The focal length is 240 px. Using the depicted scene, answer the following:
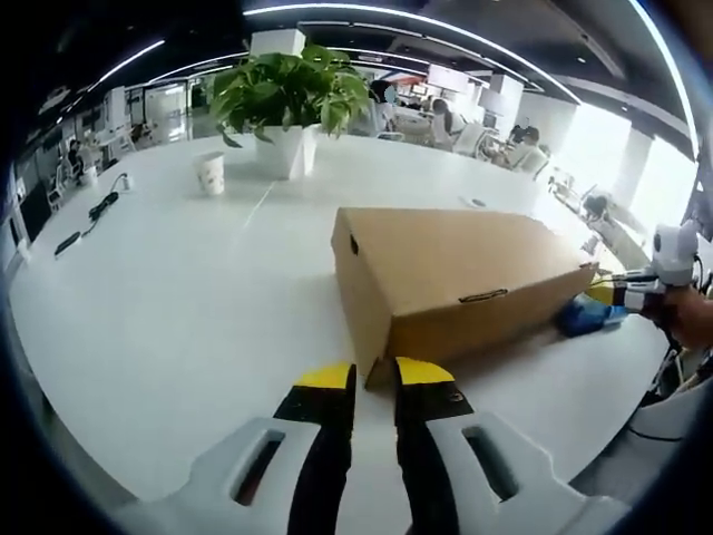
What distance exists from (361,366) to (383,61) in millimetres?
7045

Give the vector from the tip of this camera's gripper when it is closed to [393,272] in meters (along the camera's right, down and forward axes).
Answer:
(0.020, -0.042, 0.023)

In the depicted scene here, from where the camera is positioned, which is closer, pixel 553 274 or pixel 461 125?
pixel 553 274

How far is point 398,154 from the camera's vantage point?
78.2cm

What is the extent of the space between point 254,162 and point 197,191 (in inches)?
8.07

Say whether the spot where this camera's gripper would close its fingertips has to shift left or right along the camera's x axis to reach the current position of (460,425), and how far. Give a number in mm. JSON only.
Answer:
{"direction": "right", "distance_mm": 31}

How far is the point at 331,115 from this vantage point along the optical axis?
350 mm

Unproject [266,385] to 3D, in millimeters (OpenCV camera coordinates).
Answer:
(-87, 111, 171)

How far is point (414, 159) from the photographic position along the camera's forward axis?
2.481ft

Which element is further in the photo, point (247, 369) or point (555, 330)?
point (555, 330)

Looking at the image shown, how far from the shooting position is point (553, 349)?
22.8 cm

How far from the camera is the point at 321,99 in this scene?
1.276 feet

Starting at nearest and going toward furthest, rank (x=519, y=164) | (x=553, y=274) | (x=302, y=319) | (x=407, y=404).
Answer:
(x=407, y=404), (x=553, y=274), (x=302, y=319), (x=519, y=164)

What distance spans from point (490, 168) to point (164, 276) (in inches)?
46.40

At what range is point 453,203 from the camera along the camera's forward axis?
51.5cm

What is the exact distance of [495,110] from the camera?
2.941 metres

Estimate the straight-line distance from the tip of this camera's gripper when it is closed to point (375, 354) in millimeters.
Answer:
35

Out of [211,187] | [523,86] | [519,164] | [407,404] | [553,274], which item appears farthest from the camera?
[523,86]

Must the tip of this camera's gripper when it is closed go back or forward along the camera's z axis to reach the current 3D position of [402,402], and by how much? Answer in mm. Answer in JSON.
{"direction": "back", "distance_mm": 55}

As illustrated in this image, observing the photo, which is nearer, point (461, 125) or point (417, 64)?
point (461, 125)

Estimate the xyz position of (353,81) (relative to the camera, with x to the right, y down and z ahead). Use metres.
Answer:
(-0.029, -0.399, 0.425)

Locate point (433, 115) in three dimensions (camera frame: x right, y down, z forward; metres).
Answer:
(0.798, -1.694, 2.346)

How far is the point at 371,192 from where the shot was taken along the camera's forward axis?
1.602ft

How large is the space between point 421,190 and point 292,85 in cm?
37.6

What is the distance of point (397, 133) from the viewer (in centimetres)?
228.2

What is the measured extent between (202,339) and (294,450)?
0.208 metres

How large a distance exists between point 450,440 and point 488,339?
181 millimetres
